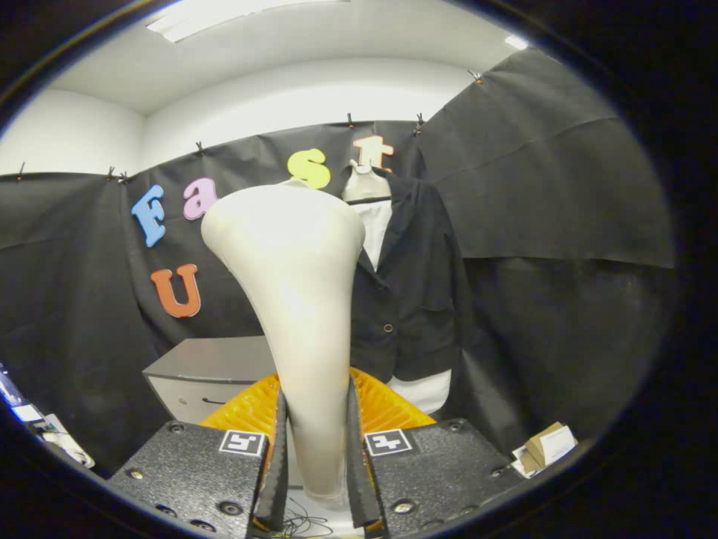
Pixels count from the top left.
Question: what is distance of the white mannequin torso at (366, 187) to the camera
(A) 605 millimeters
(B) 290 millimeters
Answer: A

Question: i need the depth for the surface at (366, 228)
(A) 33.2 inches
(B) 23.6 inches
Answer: B

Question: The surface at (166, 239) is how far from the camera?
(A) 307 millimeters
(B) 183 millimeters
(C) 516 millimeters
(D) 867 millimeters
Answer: D

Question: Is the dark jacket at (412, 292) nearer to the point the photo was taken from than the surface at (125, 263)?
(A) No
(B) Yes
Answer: B

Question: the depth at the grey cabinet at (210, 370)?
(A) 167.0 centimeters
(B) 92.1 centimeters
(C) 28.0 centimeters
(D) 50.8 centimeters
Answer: D

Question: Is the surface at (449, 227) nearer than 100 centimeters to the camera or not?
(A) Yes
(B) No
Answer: A

